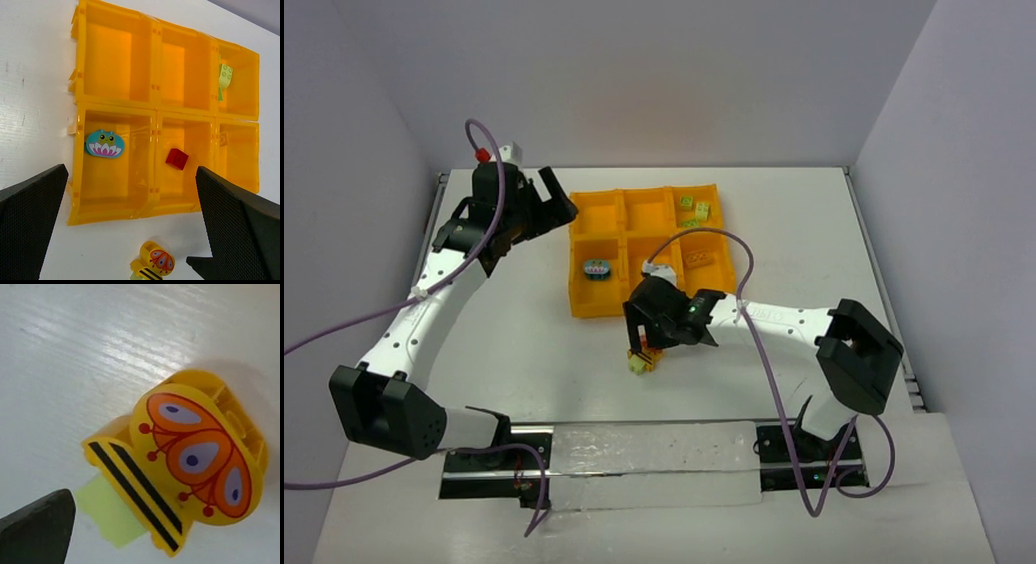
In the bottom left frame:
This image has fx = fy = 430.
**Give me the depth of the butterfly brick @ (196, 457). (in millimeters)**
170

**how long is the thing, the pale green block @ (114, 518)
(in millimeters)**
32

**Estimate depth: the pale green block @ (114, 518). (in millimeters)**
190

